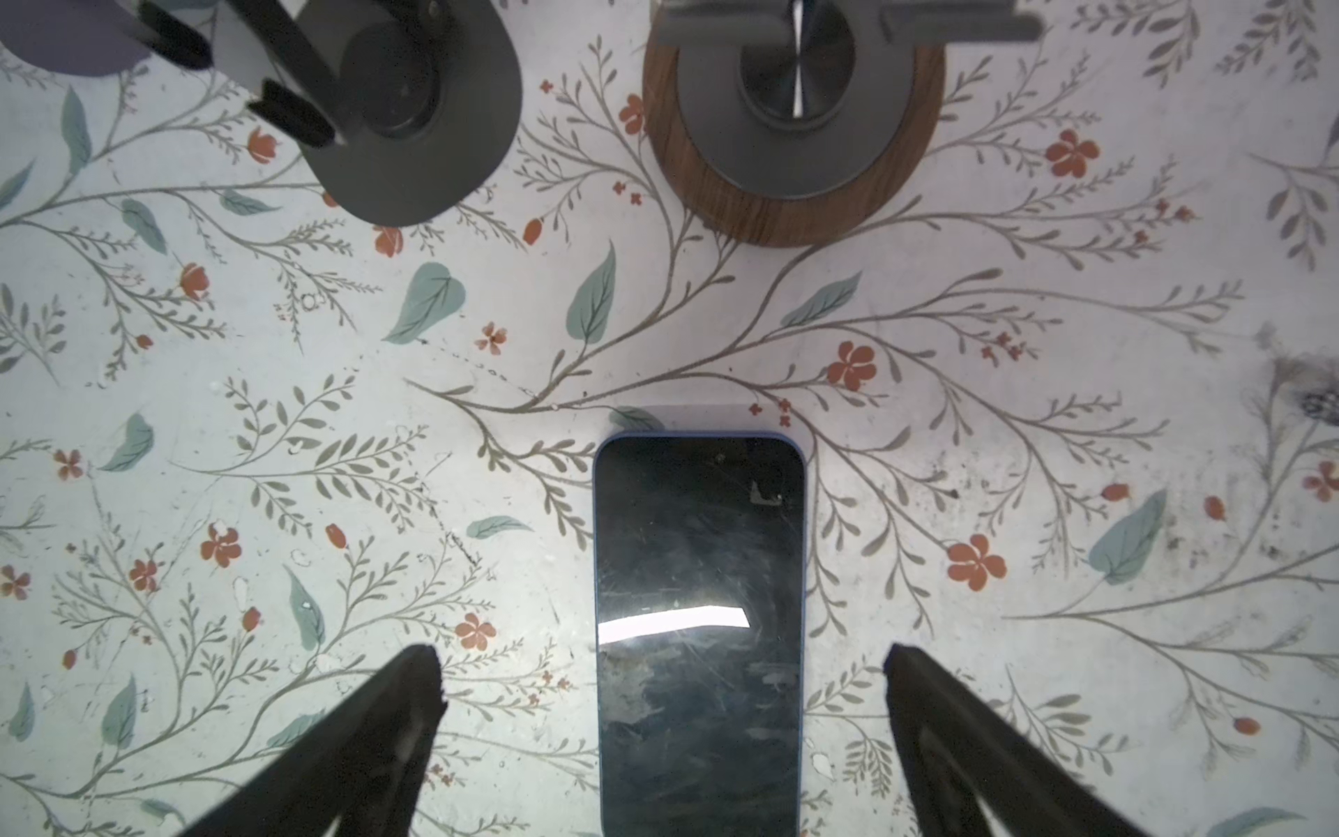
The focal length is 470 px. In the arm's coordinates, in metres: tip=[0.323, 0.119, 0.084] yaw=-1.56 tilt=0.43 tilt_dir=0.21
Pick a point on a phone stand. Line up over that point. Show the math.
Phone stand: pixel (794, 123)
Going straight down, the gripper lands at: (683, 561)
Error right in the image ≈ 0.033 m
Error up in the image ≈ 0.132 m
Image right, in the arm's axes = (cos(yaw), sin(yaw)) = (cos(-1.56), sin(-1.56)) = (0.011, -1.000)
Image up, in the arm's axes = (-sin(yaw), cos(yaw)) = (1.000, 0.011)
Move = error right × image right + error up × image up = 0.033 × (0.011, -1.000) + 0.132 × (1.000, 0.011) = (0.132, -0.032) m
New position = tip + move = (0.323, 0.119) + (0.132, -0.032) = (0.455, 0.087) m
Distance to move = √(0.132² + (-0.032)²) = 0.136 m
Lined up before the move (within 0.02 m)? 0.136 ≥ 0.02, so no
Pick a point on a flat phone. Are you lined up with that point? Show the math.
Flat phone: pixel (700, 616)
Going straight down, the gripper lands at: (683, 561)
Error right in the image ≈ 0.006 m
Error up in the image ≈ -0.018 m
Image right, in the arm's axes = (cos(yaw), sin(yaw)) = (cos(-1.56), sin(-1.56)) = (0.011, -1.000)
Image up, in the arm's axes = (-sin(yaw), cos(yaw)) = (1.000, 0.011)
Move = error right × image right + error up × image up = 0.006 × (0.011, -1.000) + (-0.018) × (1.000, 0.011) = (-0.018, -0.006) m
New position = tip + move = (0.323, 0.119) + (-0.018, -0.006) = (0.305, 0.113) m
Distance to move = √((-0.018)² + (-0.006)²) = 0.019 m
Lined up (within 0.02 m)? 0.019 < 0.02, so yes
